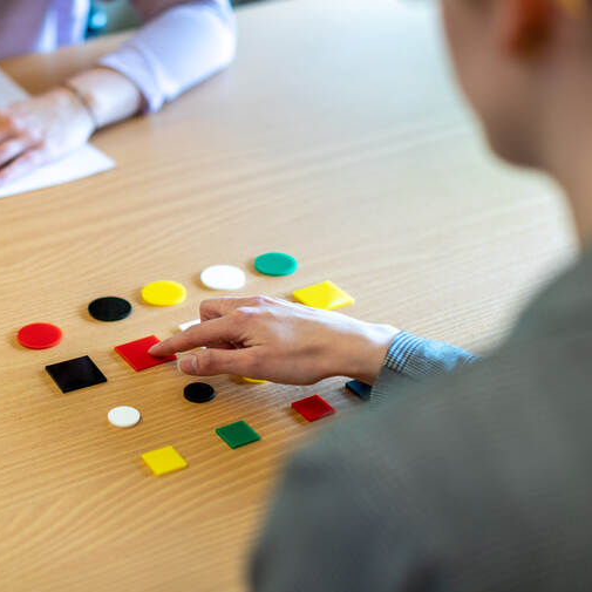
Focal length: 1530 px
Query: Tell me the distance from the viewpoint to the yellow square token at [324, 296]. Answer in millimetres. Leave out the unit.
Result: 1146
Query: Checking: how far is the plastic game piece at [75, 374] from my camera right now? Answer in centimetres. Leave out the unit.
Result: 107.4
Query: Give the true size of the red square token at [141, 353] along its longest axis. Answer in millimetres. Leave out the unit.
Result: 43
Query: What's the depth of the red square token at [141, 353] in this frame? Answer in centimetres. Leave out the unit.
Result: 109.6
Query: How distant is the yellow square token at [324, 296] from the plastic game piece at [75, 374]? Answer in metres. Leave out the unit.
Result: 0.205
